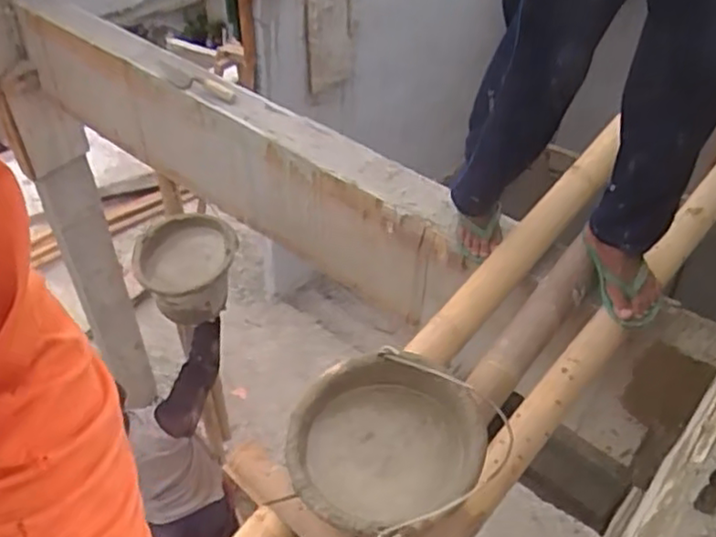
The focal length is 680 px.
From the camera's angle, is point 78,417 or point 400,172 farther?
point 400,172

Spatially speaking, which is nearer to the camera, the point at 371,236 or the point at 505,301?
the point at 505,301

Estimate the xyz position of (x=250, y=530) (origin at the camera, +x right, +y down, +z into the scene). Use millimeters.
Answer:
(-173, 422, 1097)

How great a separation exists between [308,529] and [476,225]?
2.401 feet

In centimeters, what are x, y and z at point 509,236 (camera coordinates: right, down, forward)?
(33.0, -7.1, 148.6)

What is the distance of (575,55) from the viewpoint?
95.0 centimetres

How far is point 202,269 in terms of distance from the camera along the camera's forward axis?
168.5 cm

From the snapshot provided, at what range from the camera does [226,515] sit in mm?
2302

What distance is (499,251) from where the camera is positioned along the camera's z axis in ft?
4.751

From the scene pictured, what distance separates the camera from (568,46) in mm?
941

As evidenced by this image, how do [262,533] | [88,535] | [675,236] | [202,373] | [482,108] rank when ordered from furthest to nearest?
[202,373], [675,236], [482,108], [262,533], [88,535]

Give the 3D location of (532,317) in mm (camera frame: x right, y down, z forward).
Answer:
(349, 97, 1357)

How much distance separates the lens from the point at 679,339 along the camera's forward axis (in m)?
1.318

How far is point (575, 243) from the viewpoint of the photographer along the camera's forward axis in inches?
53.59

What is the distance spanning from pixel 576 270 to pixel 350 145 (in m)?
0.668

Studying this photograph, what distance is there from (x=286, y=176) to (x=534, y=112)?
793mm

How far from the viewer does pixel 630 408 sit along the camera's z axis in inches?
56.23

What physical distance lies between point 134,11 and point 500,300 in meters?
1.866

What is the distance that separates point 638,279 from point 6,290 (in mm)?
1182

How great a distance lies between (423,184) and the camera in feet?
5.297

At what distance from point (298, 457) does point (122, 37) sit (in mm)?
1558

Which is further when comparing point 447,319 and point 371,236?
point 371,236

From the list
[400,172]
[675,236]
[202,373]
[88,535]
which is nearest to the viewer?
[88,535]
